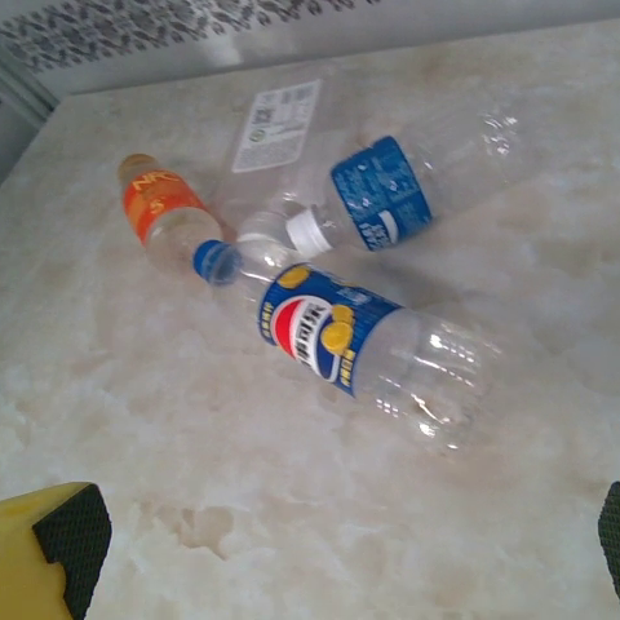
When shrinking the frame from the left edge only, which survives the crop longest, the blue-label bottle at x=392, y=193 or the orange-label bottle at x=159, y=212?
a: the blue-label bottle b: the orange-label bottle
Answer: a
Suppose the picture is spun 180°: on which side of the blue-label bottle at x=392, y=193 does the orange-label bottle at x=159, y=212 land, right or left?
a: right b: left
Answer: a
